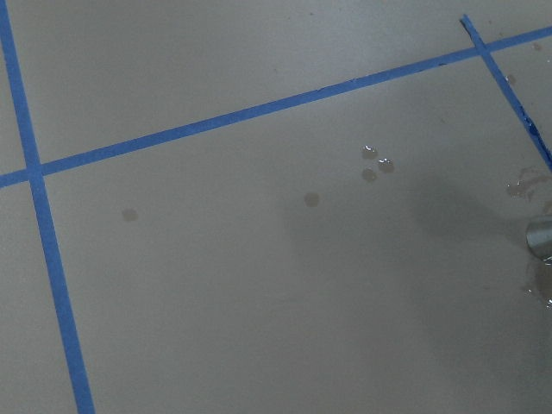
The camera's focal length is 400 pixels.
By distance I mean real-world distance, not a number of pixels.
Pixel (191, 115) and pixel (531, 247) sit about 29.5 cm from each other.
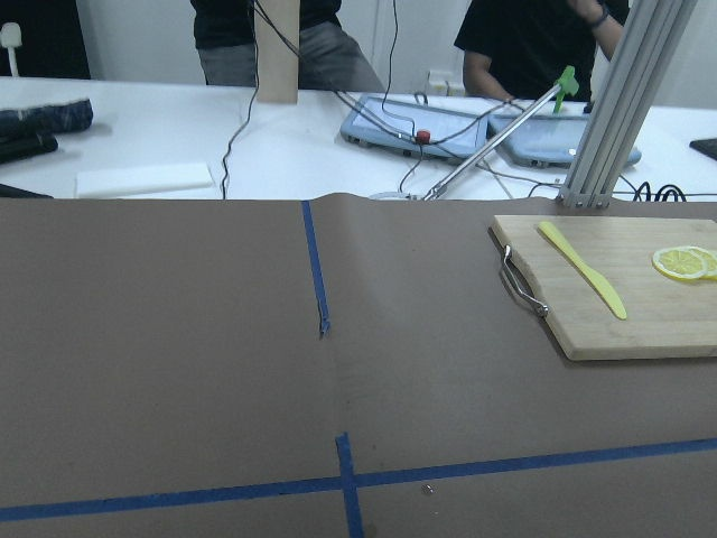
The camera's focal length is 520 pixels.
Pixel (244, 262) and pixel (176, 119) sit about 65.2 cm from each other.
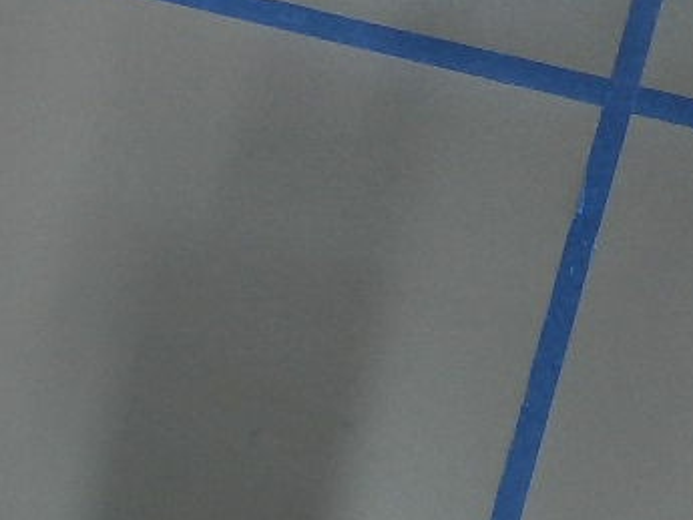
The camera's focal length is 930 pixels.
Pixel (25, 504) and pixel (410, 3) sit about 23.5 cm from each other.
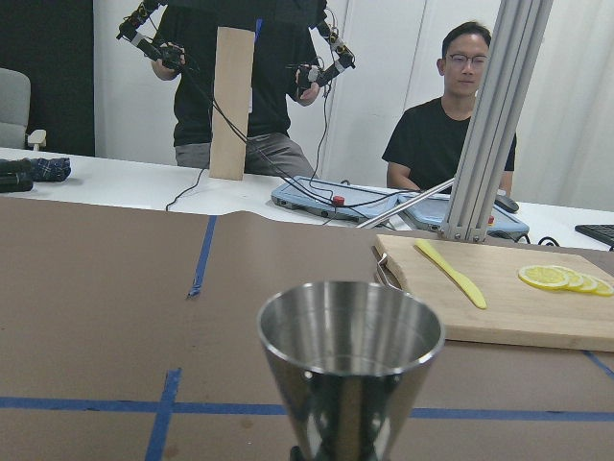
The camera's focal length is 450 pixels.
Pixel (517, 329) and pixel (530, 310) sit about 5.7 cm from each other.
